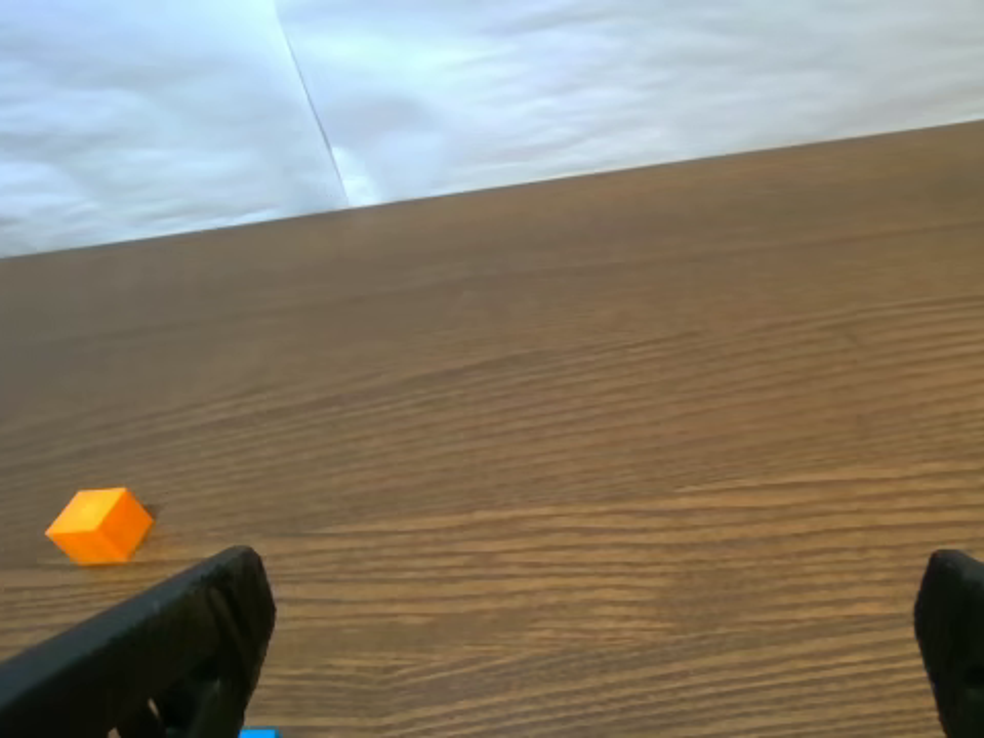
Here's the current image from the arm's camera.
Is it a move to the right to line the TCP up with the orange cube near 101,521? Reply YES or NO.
NO
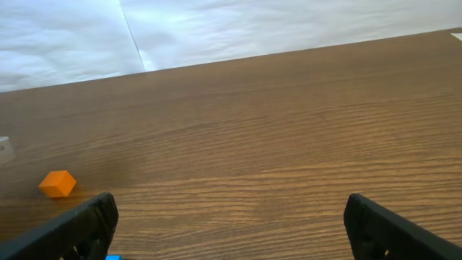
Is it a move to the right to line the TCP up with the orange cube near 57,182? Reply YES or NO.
NO
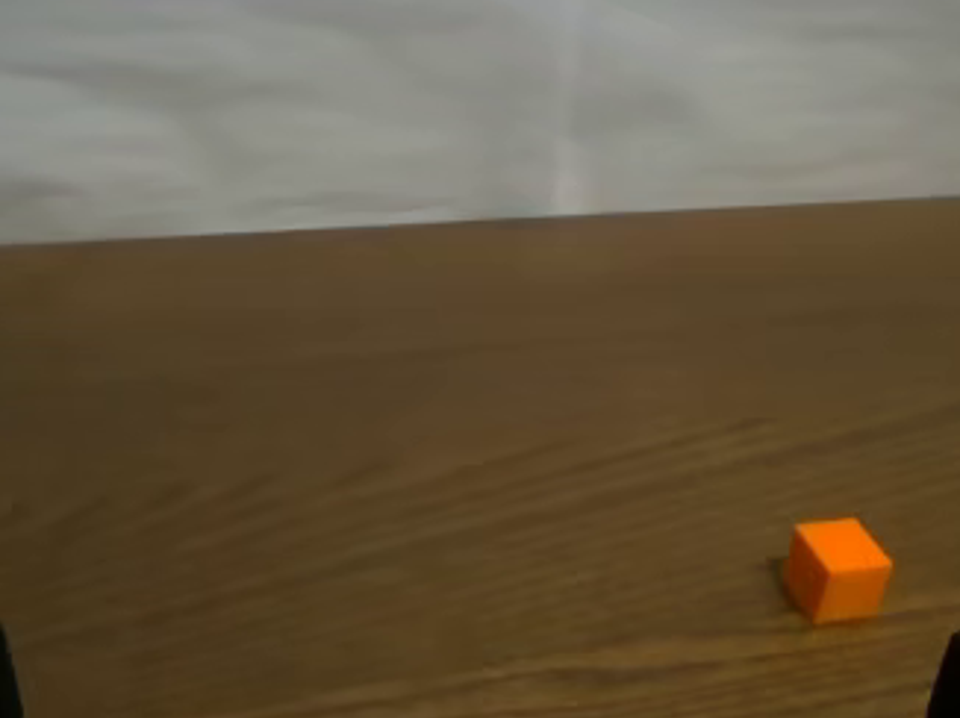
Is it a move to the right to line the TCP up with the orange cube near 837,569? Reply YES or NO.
YES
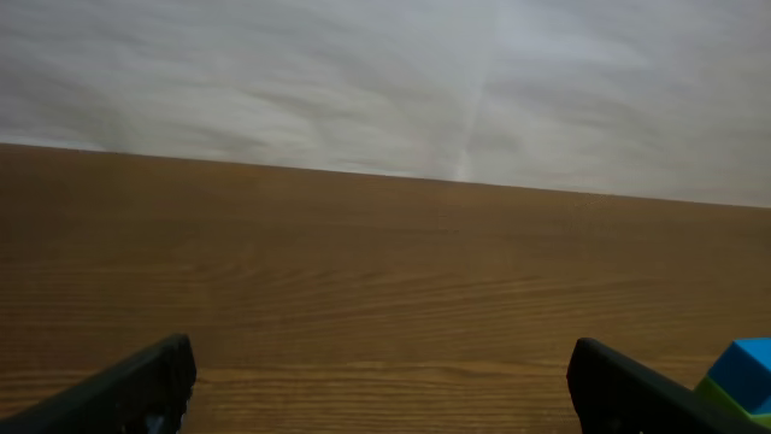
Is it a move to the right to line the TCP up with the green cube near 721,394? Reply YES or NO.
YES
